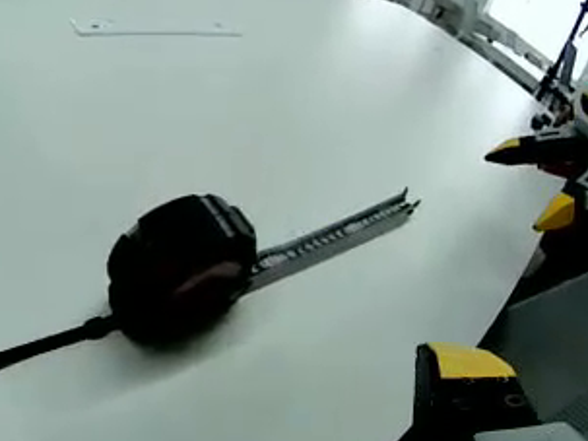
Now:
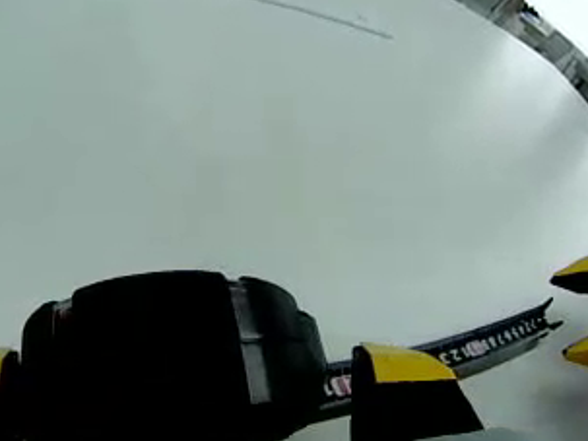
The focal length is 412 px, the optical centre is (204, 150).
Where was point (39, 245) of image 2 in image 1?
[69, 234]
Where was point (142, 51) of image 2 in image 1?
[72, 98]
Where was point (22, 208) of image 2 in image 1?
[48, 217]
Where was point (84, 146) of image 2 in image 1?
[66, 171]
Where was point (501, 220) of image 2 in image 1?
[356, 147]
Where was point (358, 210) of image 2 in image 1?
[246, 165]
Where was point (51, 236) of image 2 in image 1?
[73, 227]
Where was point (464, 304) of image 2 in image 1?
[338, 204]
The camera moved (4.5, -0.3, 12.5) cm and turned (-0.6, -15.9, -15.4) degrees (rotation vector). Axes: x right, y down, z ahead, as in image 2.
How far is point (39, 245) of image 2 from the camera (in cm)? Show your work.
Match in image 1: (69, 234)
Lens distortion: too large to triangulate
Depth by eye ≈ 16.9 cm
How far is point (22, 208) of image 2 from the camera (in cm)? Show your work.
Match in image 1: (48, 217)
Lens distortion: too large to triangulate
Depth by eye ≈ 17.9 cm
